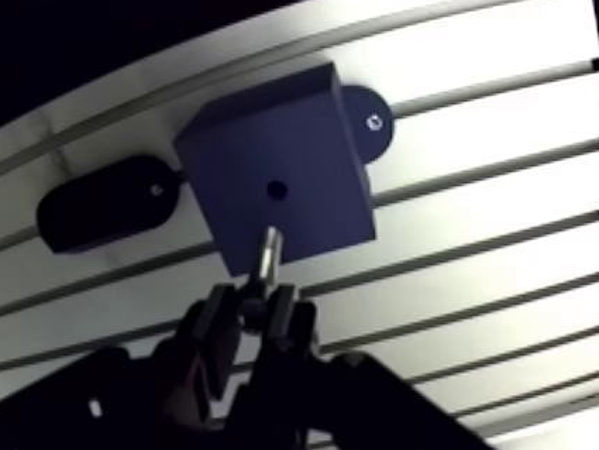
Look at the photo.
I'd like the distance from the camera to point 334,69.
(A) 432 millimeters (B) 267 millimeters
B
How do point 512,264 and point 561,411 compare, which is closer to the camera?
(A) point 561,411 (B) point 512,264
B
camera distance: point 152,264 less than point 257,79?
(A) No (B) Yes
A
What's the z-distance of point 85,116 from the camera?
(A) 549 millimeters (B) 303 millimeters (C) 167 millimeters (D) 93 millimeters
B
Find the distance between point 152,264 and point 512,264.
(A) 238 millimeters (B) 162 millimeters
A
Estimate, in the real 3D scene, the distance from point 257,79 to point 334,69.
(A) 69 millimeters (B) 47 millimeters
B
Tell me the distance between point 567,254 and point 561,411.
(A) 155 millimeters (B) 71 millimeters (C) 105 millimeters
A
